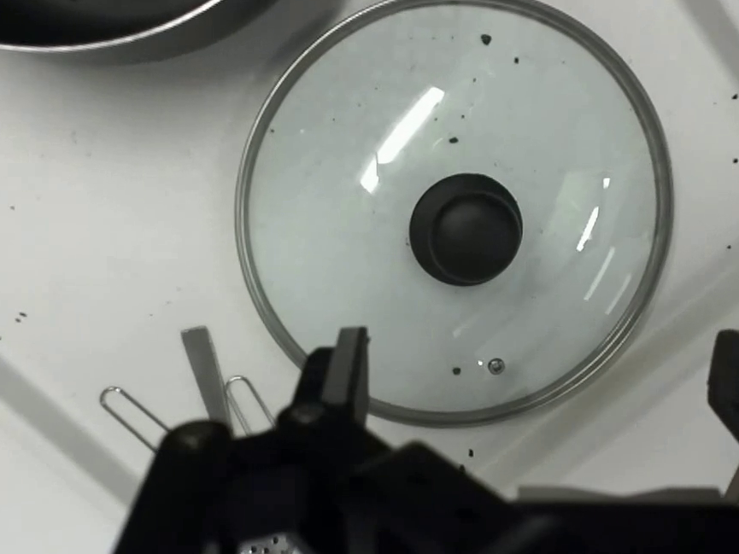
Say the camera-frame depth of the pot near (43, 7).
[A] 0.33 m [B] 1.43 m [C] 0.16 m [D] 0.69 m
A

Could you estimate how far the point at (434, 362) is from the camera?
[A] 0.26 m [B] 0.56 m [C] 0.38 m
C

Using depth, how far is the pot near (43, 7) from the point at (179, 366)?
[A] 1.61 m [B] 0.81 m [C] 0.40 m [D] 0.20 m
D

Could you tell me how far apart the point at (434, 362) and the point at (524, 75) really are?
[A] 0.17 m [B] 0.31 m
A

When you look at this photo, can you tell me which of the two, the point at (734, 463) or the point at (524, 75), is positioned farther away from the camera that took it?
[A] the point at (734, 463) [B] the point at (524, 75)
A

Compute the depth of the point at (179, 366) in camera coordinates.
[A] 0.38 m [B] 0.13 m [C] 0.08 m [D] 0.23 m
A

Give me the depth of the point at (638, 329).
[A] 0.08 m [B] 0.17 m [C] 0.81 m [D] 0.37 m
D

